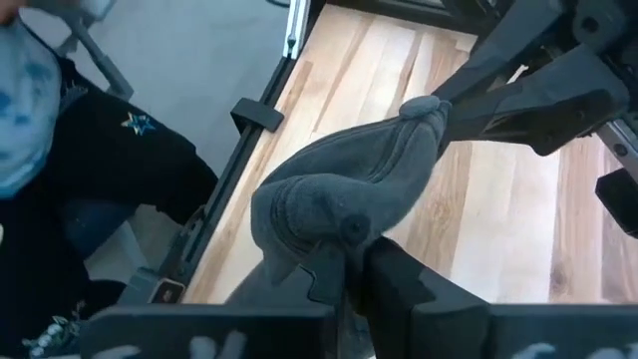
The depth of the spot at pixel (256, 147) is 36.6 centimetres.
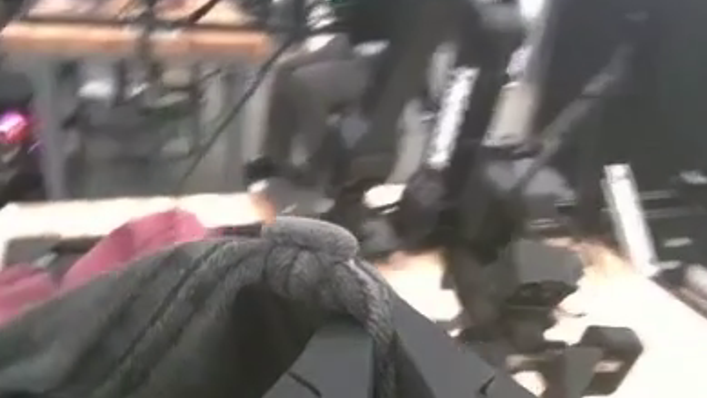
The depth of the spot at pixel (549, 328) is 44.5 centimetres.
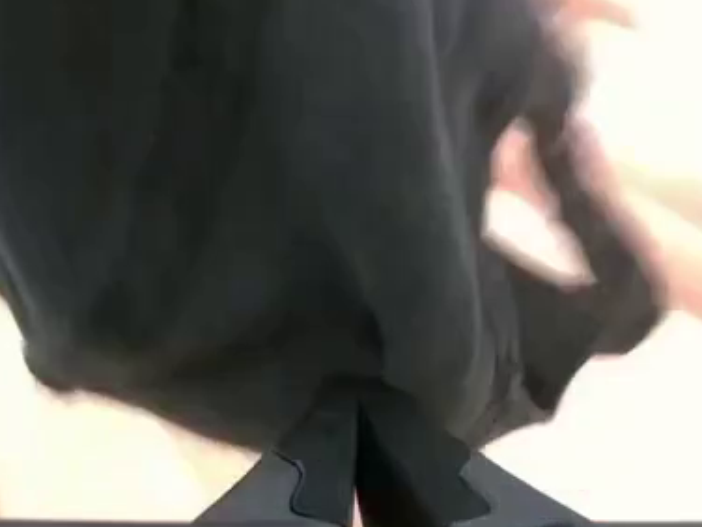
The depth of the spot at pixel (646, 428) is 24.7 centimetres.
